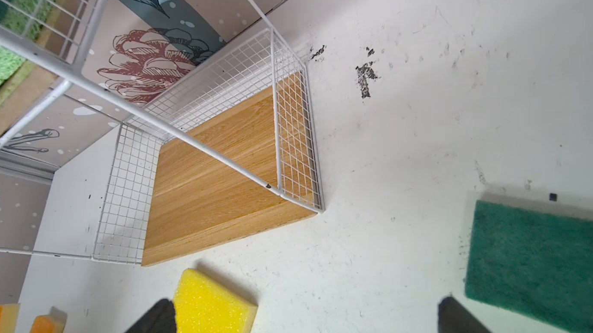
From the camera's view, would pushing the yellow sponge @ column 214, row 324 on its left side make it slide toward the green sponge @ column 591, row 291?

yes

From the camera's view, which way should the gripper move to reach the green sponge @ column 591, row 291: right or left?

right

